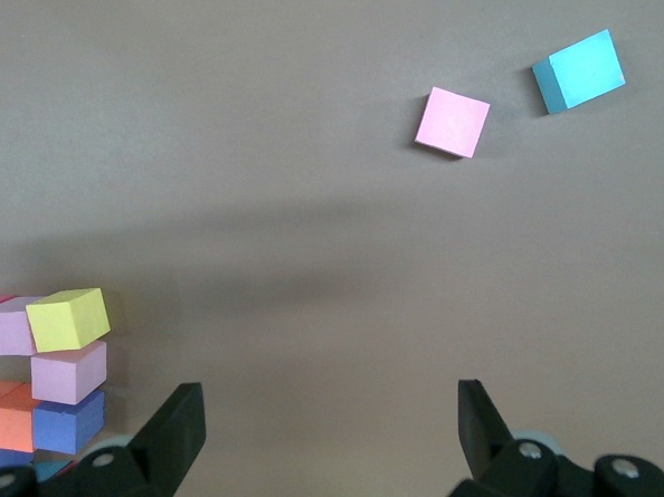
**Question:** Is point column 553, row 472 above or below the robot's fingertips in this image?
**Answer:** below

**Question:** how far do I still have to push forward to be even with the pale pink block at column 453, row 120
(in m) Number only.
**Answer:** 0.306

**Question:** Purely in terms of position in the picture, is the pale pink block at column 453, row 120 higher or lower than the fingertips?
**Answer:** higher

